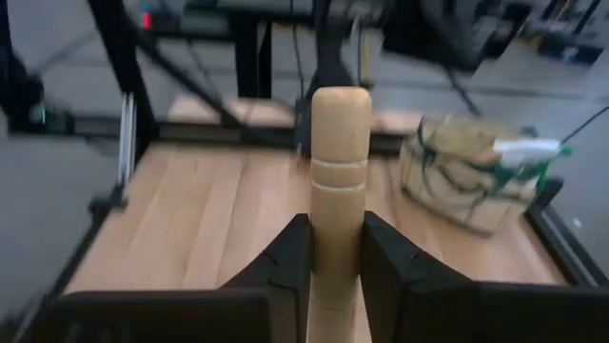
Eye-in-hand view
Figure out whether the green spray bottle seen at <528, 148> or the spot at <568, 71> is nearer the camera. The green spray bottle seen at <528, 148>.
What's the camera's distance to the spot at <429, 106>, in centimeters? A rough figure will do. 257 centimeters.
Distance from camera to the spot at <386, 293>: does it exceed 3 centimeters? Yes.
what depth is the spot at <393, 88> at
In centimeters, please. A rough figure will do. 276 centimeters.
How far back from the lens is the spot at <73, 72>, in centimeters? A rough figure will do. 250 centimeters.
